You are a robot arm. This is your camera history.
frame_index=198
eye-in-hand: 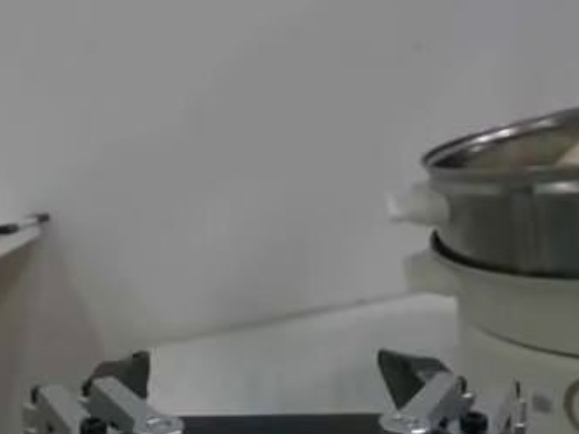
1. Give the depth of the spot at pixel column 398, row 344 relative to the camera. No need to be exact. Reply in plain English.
About 670 millimeters.
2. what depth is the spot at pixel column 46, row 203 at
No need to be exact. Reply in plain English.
Its depth is about 788 millimeters.
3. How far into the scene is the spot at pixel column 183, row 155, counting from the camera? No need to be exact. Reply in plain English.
Roughly 773 millimeters from the viewpoint.
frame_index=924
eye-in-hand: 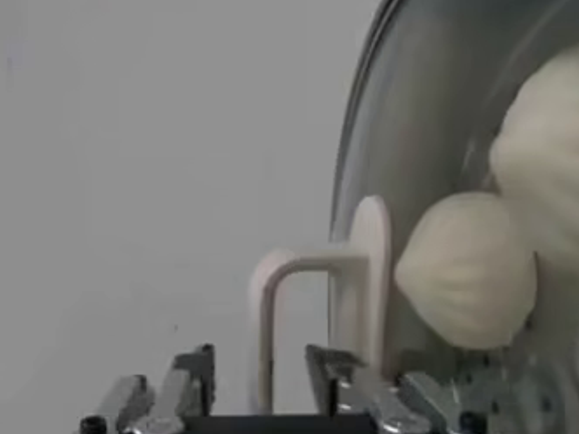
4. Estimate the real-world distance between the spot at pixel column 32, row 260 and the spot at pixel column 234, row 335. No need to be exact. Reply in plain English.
approx 186 millimeters
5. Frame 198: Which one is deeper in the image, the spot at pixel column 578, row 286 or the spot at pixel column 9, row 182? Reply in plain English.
I think the spot at pixel column 9, row 182.
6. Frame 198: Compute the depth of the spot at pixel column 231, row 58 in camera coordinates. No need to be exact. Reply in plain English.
That's 748 millimeters.
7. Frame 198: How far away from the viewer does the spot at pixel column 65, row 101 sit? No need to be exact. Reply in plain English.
Maybe 762 millimeters.
